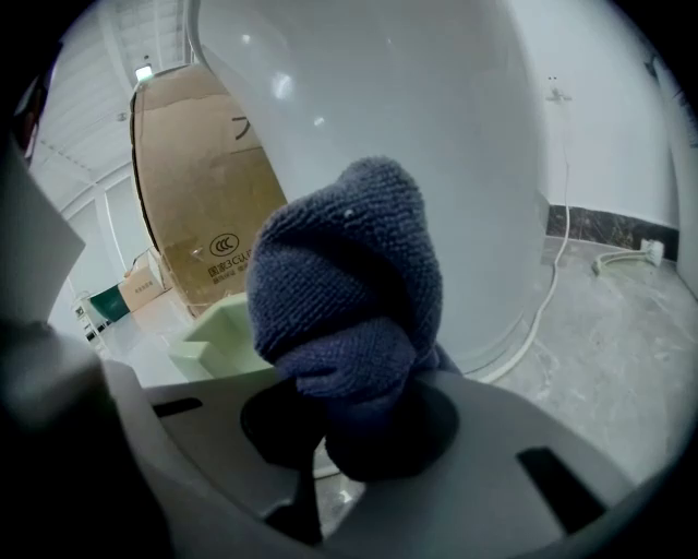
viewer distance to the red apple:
not in view
the bunched cloth at (350, 283) to the spot at pixel (256, 226) dist:
34.8 cm
